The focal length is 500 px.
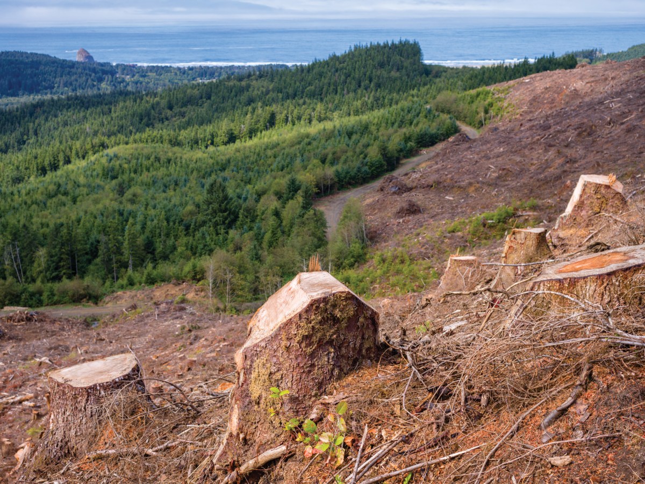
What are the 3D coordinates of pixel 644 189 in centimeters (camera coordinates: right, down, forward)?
(789, -130, 1225)

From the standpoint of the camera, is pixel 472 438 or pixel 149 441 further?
pixel 149 441

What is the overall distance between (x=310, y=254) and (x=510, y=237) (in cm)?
1701

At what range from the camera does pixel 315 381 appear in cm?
314

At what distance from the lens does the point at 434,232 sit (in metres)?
19.3

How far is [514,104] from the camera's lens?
4188 cm

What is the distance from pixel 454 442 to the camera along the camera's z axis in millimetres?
2695

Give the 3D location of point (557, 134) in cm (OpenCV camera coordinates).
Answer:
(1131, -520, 2408)

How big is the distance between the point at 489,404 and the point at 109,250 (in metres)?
34.7

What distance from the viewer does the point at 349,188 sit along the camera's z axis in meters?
39.4

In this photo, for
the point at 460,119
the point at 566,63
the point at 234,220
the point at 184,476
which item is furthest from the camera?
the point at 566,63

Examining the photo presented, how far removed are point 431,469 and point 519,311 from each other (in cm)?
122

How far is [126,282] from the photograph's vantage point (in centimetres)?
2862

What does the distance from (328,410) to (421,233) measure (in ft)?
57.0

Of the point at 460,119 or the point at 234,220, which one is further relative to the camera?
the point at 460,119

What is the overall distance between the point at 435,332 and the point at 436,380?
3.77 feet

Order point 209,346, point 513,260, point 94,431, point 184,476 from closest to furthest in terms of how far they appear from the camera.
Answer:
1. point 184,476
2. point 94,431
3. point 513,260
4. point 209,346

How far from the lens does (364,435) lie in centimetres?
284

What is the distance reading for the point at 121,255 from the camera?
33969 millimetres

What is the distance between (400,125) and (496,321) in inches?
1881

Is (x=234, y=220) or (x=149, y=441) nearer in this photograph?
(x=149, y=441)

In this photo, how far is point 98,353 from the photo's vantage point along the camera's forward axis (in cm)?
1079

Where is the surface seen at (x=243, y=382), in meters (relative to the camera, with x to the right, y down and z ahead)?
(-0.50, 0.89, 3.19)
